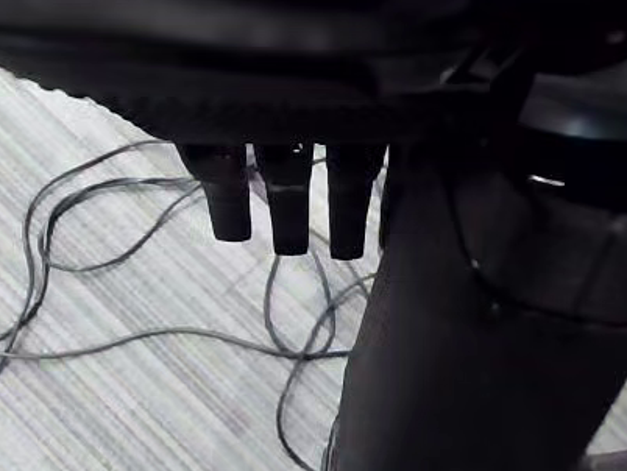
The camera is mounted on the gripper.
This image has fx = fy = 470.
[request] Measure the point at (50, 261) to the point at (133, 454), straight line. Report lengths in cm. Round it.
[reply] 28 centimetres.
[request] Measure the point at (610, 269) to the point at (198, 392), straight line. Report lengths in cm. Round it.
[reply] 61 centimetres.
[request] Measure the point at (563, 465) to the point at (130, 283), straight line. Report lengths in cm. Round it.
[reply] 65 centimetres.
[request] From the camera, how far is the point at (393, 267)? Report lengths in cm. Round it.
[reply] 8 centimetres.
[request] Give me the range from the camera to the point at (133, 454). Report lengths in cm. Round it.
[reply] 58 centimetres.
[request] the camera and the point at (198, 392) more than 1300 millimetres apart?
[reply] No.
